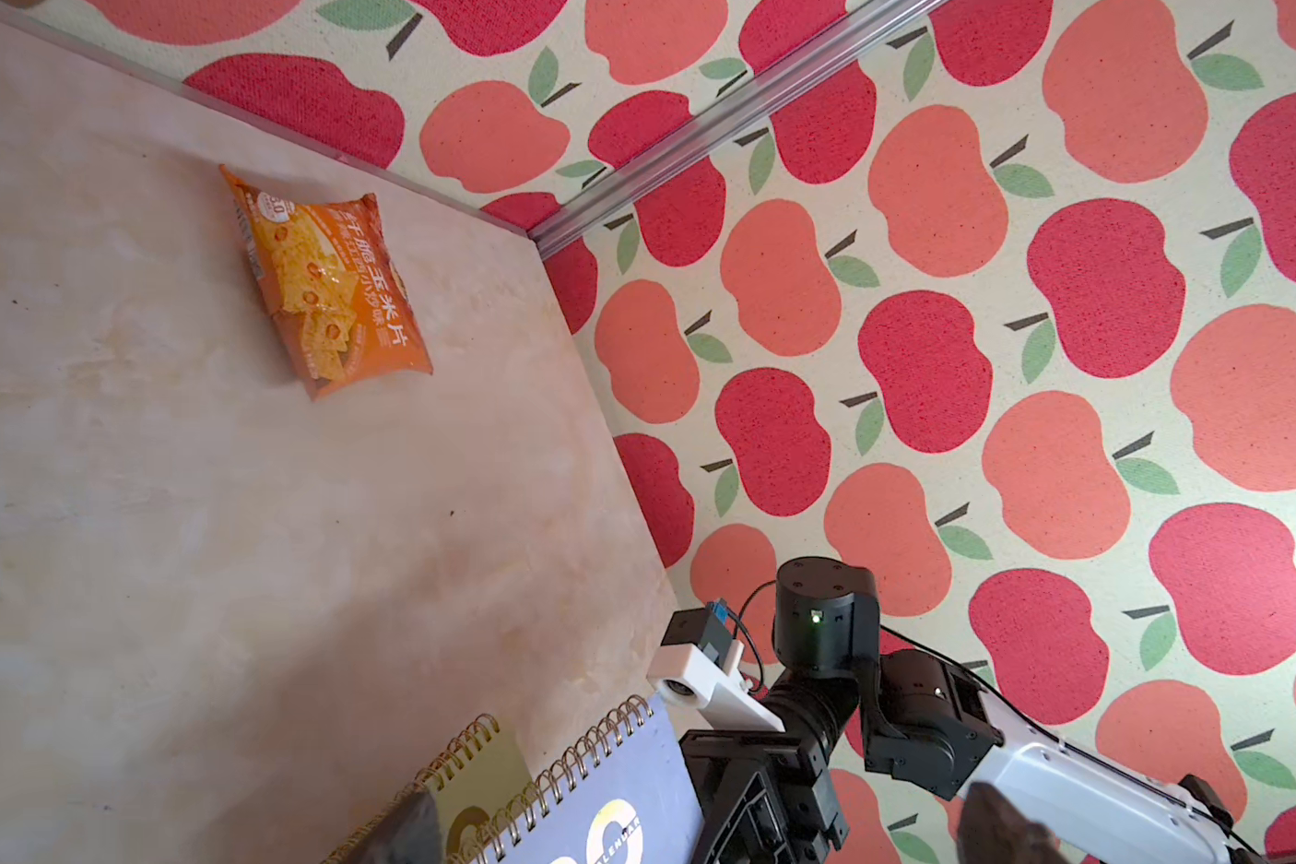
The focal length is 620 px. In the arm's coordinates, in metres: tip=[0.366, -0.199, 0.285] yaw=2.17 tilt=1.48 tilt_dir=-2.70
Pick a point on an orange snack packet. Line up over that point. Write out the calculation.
Orange snack packet: pixel (317, 252)
Going straight down, the gripper lands: below the picture
Gap right in the picture ~ -0.087 m
Gap up in the picture ~ 0.338 m
Picture right, in the arm's axes = (cos(yaw), sin(yaw)) = (cos(2.17), sin(2.17)) = (-0.564, 0.826)
Picture up, in the arm's axes = (-sin(yaw), cos(yaw)) = (-0.826, -0.564)
Move = gap right * picture right + gap up * picture up = -0.087 * (-0.564, 0.826) + 0.338 * (-0.826, -0.564) = (-0.230, -0.262) m
Goal = tip + move = (0.366, -0.199) + (-0.230, -0.262) = (0.136, -0.461) m
Distance to move = sqrt((-0.230)**2 + (-0.262)**2) = 0.349 m
Lined up to begin with (within 0.02 m)? 0.349 >= 0.02, so no
